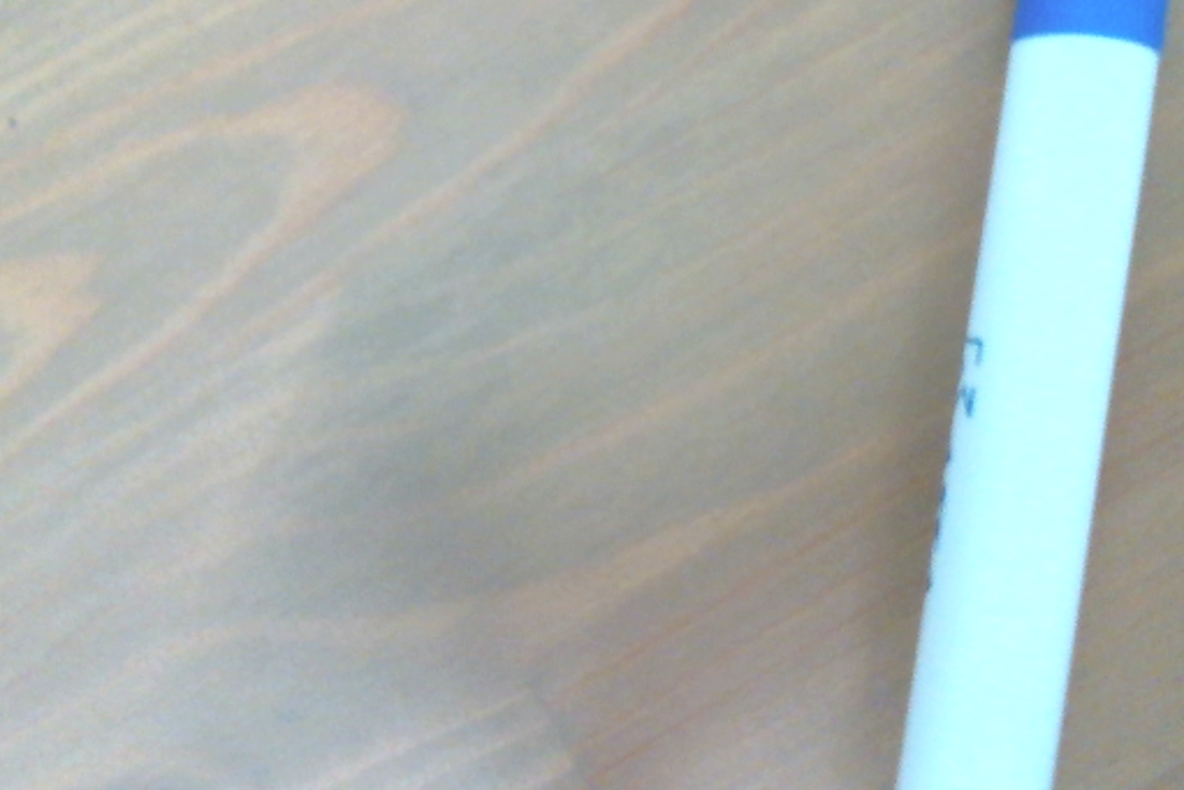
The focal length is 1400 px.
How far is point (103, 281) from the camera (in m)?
0.159
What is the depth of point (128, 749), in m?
0.156
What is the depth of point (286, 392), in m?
0.157
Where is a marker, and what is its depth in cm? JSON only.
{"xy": [985, 717], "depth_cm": 13.5}
